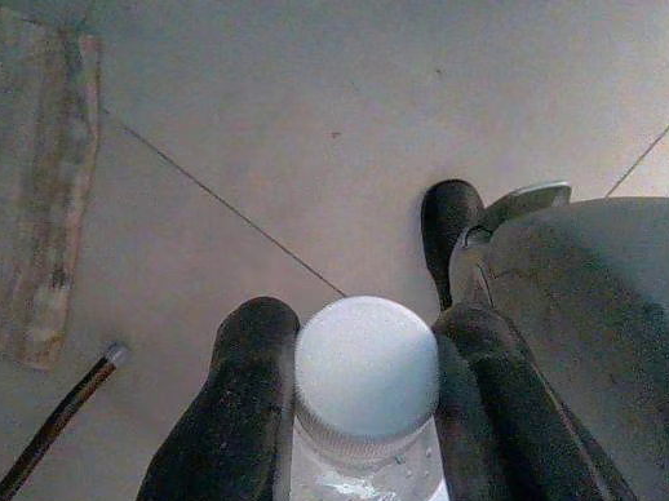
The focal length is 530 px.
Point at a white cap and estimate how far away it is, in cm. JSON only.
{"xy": [367, 351], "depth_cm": 9.2}
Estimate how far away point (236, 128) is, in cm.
61.6
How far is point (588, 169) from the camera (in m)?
0.583
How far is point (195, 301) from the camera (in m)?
0.672
